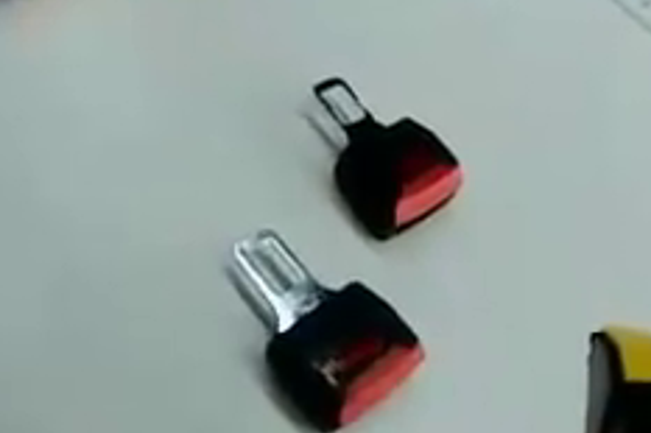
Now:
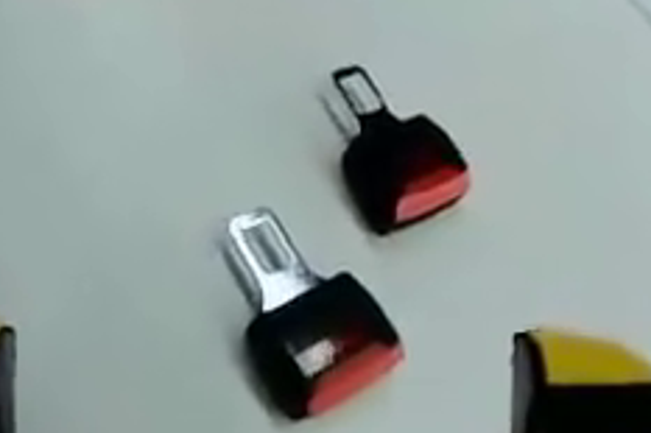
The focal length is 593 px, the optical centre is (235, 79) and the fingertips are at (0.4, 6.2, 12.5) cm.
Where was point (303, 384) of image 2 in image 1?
[332, 396]
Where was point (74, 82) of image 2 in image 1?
[56, 124]
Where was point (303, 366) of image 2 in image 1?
[329, 378]
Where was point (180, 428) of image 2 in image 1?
out of view
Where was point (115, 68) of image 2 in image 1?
[96, 105]
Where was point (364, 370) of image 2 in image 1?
[389, 375]
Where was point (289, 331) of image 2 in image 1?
[310, 346]
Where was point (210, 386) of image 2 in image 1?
[233, 407]
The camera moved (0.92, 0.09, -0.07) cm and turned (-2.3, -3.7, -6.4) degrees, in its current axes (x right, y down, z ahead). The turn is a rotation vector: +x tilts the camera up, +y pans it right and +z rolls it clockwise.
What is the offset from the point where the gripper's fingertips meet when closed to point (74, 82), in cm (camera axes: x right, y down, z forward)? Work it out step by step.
Match in image 1: (56, 124)
Lens distortion: too large to triangulate
Depth by eye ≈ 28.1 cm
Right of the camera ≈ -7.9 cm
Down from the camera ≈ 0.1 cm
Offset = (right, down, depth) - fingertips = (-7.9, 0.1, 28.1) - (0.4, 6.2, 12.5) = (-8.3, -6.1, 15.6) cm
Between the fingers? no
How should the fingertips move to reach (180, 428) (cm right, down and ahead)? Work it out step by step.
Match in image 1: out of view, so can't triangulate
Depth by eye ≈ 19.3 cm
Right of the camera ≈ -2.1 cm
Down from the camera ≈ 13.0 cm
Offset = (right, down, depth) - fingertips = (-2.1, 13.0, 19.3) - (0.4, 6.2, 12.5) = (-2.5, 6.8, 6.8) cm
Between the fingers? no
